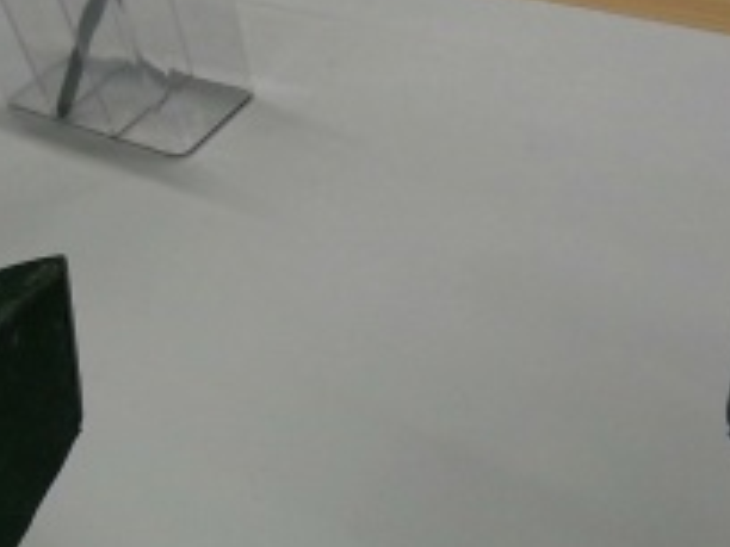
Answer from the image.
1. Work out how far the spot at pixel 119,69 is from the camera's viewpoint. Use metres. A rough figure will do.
Around 0.32 m.
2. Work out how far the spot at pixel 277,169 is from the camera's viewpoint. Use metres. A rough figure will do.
Around 0.34 m.
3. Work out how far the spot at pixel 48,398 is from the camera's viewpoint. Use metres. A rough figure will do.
Around 0.08 m.
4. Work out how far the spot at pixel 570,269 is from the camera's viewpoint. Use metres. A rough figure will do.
Around 0.28 m.
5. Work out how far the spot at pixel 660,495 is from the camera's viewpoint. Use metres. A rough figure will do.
Around 0.22 m.
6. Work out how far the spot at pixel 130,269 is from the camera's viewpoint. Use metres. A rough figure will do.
Around 0.30 m.
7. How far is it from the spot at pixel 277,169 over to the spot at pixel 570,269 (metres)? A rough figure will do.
That's roughly 0.13 m.
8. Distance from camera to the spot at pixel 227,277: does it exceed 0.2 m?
Yes.
